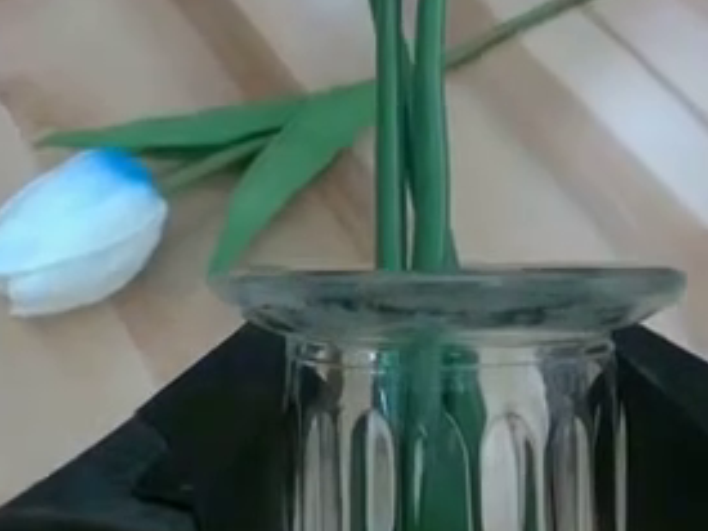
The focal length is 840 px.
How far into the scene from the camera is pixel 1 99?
9.60 inches

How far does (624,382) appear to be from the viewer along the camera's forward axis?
89 millimetres

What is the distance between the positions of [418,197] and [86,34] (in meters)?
0.190

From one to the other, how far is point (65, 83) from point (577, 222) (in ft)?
0.538

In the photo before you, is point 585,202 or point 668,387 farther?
point 585,202

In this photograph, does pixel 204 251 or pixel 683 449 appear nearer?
pixel 683 449

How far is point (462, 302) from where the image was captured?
0.264ft

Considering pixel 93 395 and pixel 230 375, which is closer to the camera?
pixel 230 375

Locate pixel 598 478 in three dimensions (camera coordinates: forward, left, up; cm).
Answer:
(8.7, -2.5, -2.2)

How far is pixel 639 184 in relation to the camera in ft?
0.907

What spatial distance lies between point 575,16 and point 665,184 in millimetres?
86

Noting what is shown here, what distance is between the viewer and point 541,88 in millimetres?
295

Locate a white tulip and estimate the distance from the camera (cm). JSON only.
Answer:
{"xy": [70, 230], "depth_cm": 19.0}

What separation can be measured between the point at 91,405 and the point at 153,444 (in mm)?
135

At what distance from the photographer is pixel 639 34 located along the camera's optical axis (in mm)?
326

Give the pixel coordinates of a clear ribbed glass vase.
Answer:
(436, 431)

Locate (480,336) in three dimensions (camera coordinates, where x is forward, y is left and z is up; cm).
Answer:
(8.2, -1.2, -0.7)

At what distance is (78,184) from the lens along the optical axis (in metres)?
0.195

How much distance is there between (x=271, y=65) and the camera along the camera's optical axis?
27.5cm
